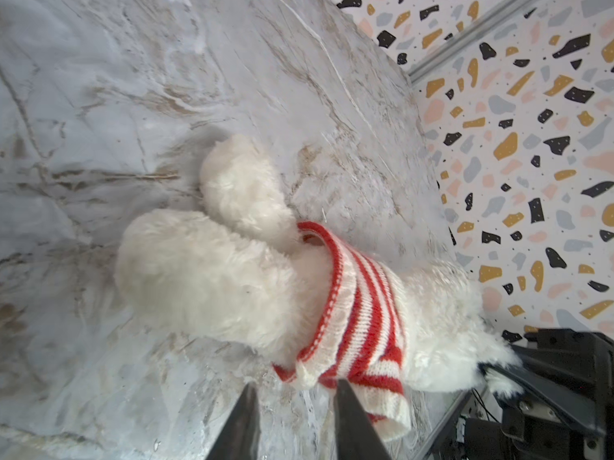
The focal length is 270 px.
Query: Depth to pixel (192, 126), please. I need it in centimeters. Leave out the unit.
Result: 24.2
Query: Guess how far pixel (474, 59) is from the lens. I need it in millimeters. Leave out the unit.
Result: 740
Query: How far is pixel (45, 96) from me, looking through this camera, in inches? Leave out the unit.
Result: 6.7
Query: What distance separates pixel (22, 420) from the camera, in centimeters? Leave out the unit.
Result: 12.7
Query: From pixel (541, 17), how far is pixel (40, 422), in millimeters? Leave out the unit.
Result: 1002
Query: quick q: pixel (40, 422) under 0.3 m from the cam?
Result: yes
